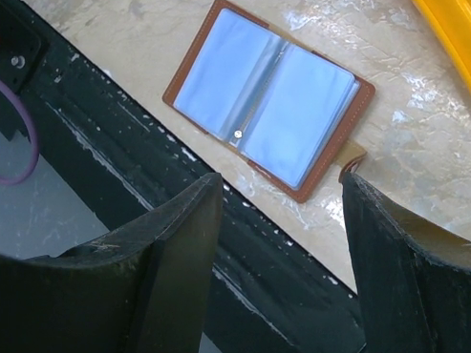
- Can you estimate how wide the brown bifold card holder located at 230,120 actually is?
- ~3.8 inches
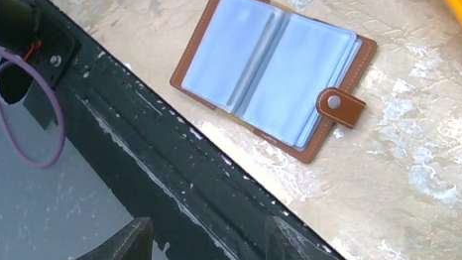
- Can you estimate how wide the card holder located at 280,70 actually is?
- ~3.9 inches
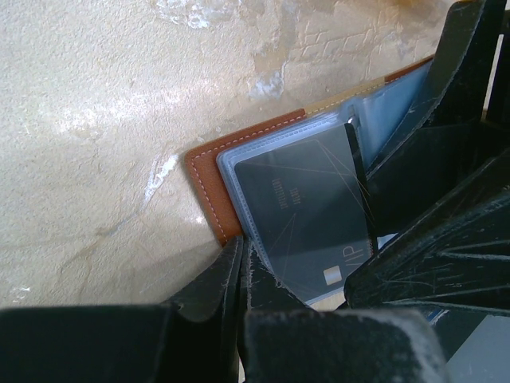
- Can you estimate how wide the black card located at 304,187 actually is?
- ~2.1 inches
